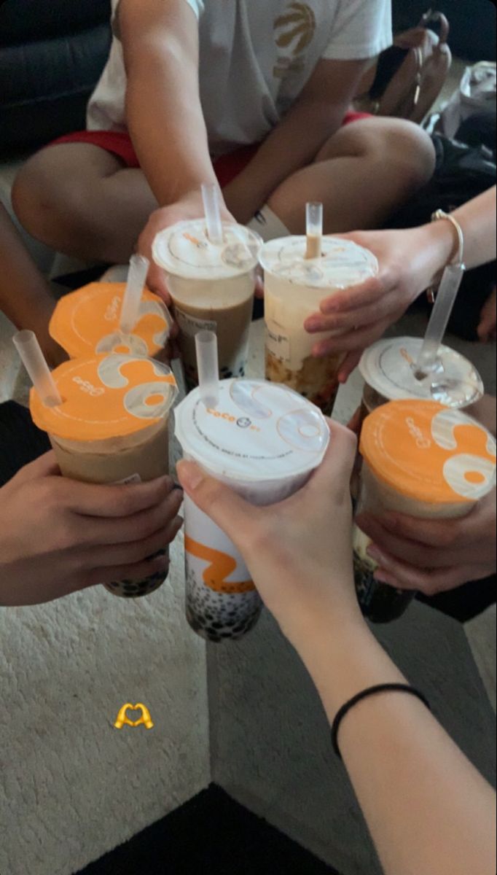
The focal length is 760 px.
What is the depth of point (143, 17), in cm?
56.5
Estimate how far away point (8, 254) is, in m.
0.709
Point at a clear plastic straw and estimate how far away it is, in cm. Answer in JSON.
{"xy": [439, 319], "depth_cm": 56.0}
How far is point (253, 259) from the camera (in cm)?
60.7
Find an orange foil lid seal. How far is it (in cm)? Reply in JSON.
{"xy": [107, 398], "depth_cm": 49.7}
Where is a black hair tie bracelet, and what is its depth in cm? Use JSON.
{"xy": [366, 695], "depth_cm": 39.7}
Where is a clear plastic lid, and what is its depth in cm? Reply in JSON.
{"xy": [253, 430], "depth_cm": 47.2}
